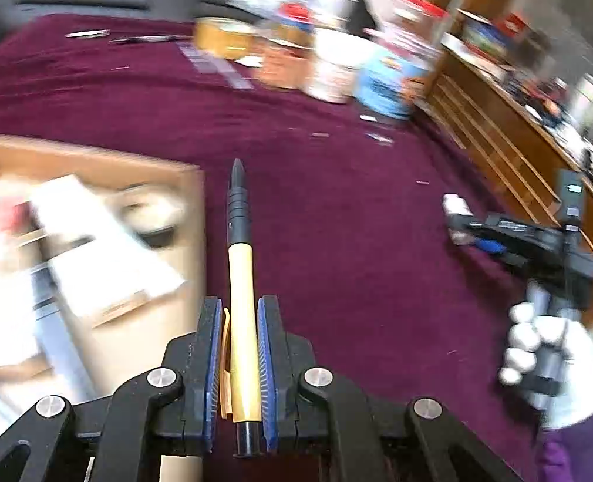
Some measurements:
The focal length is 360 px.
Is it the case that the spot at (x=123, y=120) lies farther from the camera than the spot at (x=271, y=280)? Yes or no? yes
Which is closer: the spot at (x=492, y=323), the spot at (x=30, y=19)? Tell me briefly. The spot at (x=492, y=323), by the look of it.
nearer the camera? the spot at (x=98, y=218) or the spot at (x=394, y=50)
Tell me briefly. The spot at (x=98, y=218), it seems.
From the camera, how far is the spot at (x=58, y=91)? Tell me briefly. Approximately 344 millimeters.
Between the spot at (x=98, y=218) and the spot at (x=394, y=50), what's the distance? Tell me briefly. Looks like 476 millimeters.
